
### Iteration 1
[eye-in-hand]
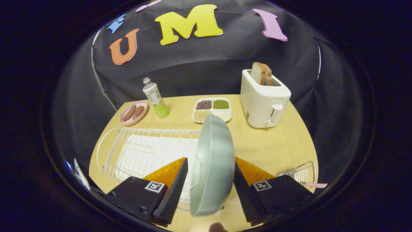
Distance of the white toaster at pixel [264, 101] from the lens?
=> I'd say 27.4 centimeters.

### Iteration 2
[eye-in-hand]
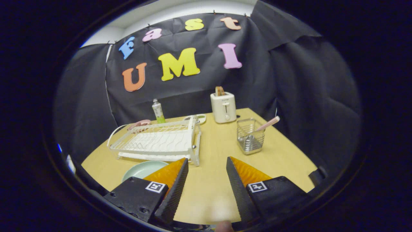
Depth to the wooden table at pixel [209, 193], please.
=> It's about 18.3 centimeters away.
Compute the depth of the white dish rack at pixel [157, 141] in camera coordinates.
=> The camera is 44.6 centimeters from the white dish rack at pixel [157, 141].
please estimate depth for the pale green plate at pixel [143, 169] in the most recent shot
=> 25.5 centimeters or so.

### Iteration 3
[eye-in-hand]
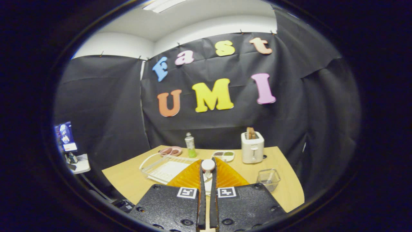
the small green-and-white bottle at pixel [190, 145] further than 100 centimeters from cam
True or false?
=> False
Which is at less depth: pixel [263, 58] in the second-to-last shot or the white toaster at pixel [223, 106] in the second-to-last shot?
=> The white toaster at pixel [223, 106] in the second-to-last shot is in front.
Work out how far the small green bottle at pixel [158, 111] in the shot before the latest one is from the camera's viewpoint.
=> It's roughly 63.4 centimeters from the lens.
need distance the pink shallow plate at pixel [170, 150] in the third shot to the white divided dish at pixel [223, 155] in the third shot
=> Estimated: 46.7 centimeters.
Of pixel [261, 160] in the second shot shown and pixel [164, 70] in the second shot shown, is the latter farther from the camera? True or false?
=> True
